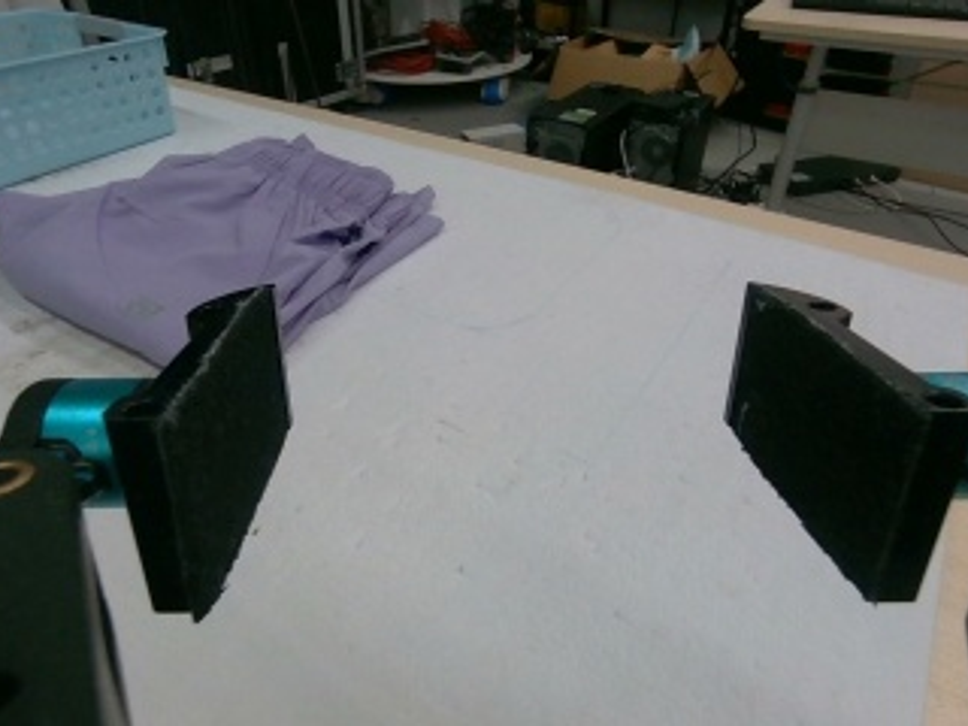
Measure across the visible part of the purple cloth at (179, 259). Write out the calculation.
True span: about 23.8 cm
Edge pixels: (23, 291), (429, 210)
Span in the image = sqrt((429 - 23)^2 + (291 - 210)^2) = 414 px
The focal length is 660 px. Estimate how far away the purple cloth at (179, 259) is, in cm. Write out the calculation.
Distance = focal length * true span / span in the image = 660 * 23.8 / 414 = 37.9 cm
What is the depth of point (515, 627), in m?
0.209
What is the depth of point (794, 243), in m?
0.414
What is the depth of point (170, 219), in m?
0.393
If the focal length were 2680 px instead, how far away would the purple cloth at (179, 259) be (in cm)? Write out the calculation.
Distance = focal length * true span / span in the image = 2680 * 23.8 / 414 = 154.1 cm
